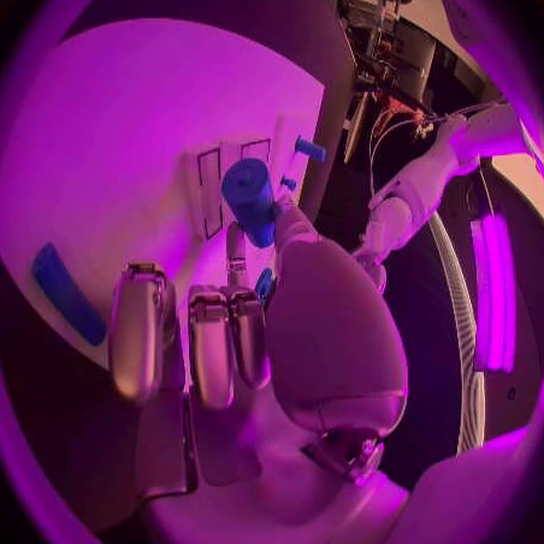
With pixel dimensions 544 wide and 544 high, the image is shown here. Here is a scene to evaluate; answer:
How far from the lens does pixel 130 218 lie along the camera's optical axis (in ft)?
0.228

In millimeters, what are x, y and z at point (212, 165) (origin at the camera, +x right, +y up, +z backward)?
(-39, 56, -94)

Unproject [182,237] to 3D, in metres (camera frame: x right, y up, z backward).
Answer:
(-0.069, 0.021, -0.113)

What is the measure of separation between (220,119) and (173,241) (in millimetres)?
79

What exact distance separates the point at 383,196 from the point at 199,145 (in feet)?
1.210

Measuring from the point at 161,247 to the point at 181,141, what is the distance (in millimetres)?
59

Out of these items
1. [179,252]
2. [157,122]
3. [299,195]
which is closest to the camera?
[157,122]

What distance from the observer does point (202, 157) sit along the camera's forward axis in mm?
85

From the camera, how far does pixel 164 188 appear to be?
82 mm

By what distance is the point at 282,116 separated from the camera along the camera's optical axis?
152 mm

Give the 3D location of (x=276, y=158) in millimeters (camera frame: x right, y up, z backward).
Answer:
(5, 111, -179)

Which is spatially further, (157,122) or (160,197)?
(160,197)

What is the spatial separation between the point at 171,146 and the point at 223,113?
1.74 inches

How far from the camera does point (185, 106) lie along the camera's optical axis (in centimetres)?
6.8

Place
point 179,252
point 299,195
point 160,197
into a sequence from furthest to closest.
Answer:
point 299,195
point 179,252
point 160,197

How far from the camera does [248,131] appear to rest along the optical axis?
0.401 feet

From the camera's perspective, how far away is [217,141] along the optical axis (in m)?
0.100

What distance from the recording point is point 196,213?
0.370 feet

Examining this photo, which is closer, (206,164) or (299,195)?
(206,164)

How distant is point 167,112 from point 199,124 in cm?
2.4

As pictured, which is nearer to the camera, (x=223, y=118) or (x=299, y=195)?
(x=223, y=118)

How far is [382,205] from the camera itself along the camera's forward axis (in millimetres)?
285
